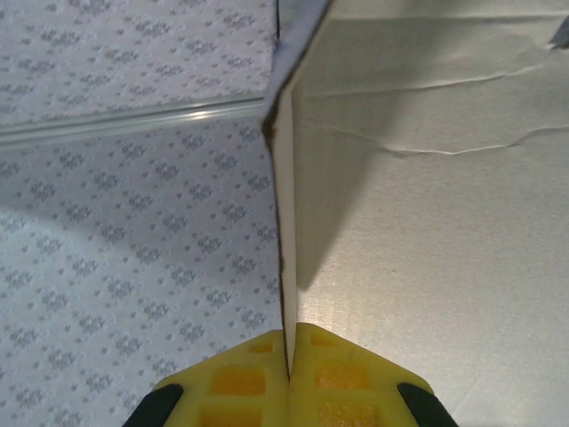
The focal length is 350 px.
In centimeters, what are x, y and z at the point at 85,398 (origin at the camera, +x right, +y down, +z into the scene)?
(-39.7, 36.6, 68.3)

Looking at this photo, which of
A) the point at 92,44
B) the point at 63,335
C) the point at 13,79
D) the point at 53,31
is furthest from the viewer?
the point at 63,335

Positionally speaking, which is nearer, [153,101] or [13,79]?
[13,79]

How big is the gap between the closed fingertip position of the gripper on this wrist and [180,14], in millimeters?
543

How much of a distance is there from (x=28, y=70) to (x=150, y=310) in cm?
48.3

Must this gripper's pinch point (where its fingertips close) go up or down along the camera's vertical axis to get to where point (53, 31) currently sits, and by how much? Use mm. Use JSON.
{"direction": "up", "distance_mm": 294}

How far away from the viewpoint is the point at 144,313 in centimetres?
71.8

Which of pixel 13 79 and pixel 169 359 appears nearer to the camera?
pixel 13 79

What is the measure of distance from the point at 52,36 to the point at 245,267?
1.691ft

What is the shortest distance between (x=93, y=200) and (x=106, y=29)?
0.371 metres

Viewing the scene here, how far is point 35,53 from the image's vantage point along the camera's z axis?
0.522m

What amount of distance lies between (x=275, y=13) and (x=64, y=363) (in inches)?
29.96

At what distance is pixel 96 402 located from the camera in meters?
0.683

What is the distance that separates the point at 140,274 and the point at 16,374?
0.298 metres

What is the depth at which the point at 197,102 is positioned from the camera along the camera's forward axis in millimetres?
765

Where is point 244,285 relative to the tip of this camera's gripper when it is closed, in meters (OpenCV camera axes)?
(-0.090, 0.117, 0.652)

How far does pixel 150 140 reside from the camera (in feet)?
2.533

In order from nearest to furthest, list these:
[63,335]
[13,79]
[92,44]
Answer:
[92,44] < [13,79] < [63,335]

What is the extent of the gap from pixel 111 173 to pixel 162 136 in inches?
5.36

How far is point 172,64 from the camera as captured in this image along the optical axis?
61.5 centimetres

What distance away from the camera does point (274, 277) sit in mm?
752

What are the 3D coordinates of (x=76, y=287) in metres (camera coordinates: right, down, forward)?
(-0.432, 0.153, 0.713)

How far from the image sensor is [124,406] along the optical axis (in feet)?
2.253

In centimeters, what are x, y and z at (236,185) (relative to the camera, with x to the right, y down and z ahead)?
(-10.9, -6.4, 77.7)

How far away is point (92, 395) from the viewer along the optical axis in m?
0.684
